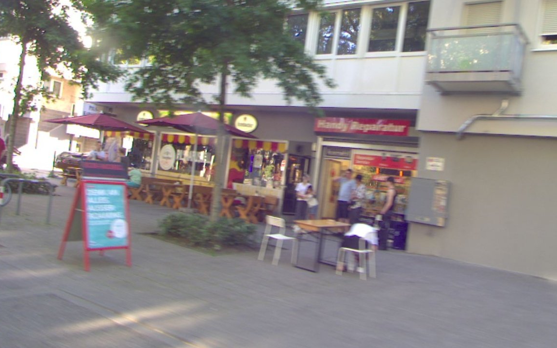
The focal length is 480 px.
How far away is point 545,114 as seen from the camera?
31.7 feet

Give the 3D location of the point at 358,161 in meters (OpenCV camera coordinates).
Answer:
(2.32, -0.36, 13.74)

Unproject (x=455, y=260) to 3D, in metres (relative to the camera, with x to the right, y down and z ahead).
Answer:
(4.11, 1.92, 10.77)

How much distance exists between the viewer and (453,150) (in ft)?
36.3

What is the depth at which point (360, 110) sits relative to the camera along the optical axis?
13044mm

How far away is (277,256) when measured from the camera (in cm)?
907

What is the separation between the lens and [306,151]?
14886mm

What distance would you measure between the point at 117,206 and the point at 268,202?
28.8ft

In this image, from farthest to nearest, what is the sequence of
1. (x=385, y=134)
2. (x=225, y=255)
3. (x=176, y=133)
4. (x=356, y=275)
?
(x=176, y=133) > (x=385, y=134) > (x=225, y=255) > (x=356, y=275)

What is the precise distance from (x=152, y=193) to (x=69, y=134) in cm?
2363

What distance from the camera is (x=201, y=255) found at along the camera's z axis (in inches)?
327

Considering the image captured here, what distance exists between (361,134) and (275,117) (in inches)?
136

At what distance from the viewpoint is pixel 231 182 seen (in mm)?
16754

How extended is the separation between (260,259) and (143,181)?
9.56 m

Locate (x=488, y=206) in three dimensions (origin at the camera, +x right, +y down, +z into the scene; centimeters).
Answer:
(474, 69, 1044)

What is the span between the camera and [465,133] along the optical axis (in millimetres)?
10799

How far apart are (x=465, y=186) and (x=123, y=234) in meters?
7.61

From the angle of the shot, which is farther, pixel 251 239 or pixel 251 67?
pixel 251 239

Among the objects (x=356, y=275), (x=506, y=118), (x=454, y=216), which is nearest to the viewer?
(x=356, y=275)

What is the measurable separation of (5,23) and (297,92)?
11377mm

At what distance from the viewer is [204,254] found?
27.7 feet

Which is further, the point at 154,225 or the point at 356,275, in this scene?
the point at 154,225
